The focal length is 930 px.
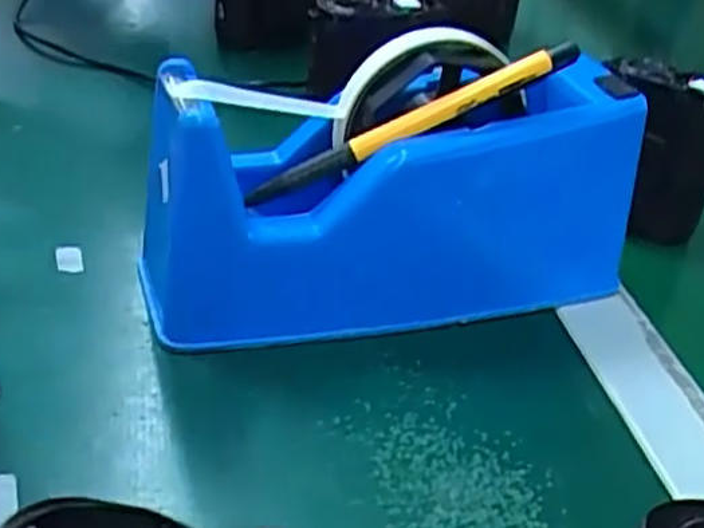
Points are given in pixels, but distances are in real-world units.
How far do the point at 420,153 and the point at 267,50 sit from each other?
0.325 metres

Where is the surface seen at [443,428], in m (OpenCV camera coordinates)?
(0.033, 0.060, 0.337)

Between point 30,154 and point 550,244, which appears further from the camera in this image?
point 30,154

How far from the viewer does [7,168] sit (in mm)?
487

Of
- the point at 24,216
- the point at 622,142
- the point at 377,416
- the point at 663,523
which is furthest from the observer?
the point at 24,216

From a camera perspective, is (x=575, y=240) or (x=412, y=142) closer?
(x=412, y=142)

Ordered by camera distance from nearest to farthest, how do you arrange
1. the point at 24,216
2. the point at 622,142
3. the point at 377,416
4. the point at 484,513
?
the point at 484,513, the point at 377,416, the point at 622,142, the point at 24,216

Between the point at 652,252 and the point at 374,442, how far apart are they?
0.229m

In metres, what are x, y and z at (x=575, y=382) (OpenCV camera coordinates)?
(0.090, 0.048, 0.371)

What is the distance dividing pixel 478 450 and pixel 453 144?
0.118 metres

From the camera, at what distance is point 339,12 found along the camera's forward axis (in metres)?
0.505

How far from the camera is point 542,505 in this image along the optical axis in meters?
0.309

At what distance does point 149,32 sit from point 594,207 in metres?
0.478

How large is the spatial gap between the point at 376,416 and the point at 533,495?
0.207 feet

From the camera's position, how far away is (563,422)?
34.5 cm

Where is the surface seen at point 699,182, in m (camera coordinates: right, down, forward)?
(0.182, -0.043, 0.479)

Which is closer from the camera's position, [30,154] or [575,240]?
[575,240]

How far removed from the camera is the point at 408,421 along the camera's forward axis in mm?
337

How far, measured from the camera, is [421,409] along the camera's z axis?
1.127ft

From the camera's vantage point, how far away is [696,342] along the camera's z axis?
58.6 centimetres

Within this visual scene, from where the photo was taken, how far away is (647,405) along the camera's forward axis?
0.362 metres

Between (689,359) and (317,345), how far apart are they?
315 millimetres

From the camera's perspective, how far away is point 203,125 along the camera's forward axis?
320 mm
